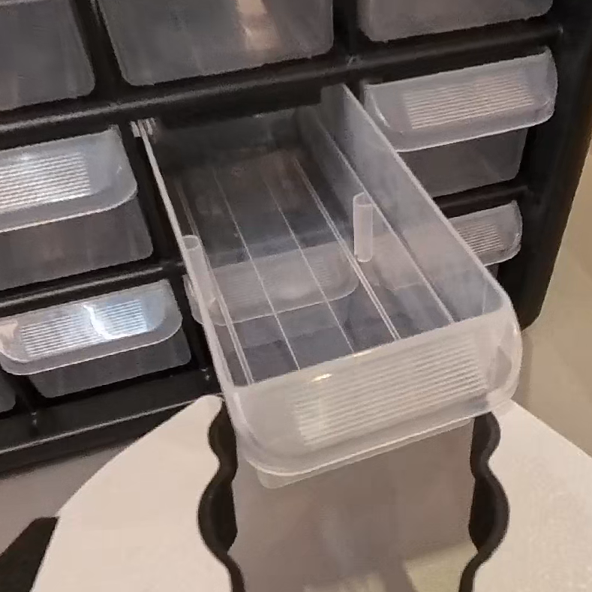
From the camera's viewpoint, is the point at (329, 378) closer in than the point at (569, 161)? Reply YES or NO.
YES.
What depth does the camera see the point at (528, 377) at, in cm? Number only.
22.9
Now find how far the point at (329, 378) is from the point at (327, 435). [cm] Number only.
1.0
Using depth, how far is the point at (528, 377) from the point at (159, 477), in cm? Number only.
17.5
Looking at this photo, what's the depth of the point at (327, 435), in cm? Number only.
10.2
Could you estimate how far the point at (383, 493) is from the camera, in cm? Number only.
19.6
How far into the scene is the point at (527, 112), counting from the camera, in cm? Number only.
18.0
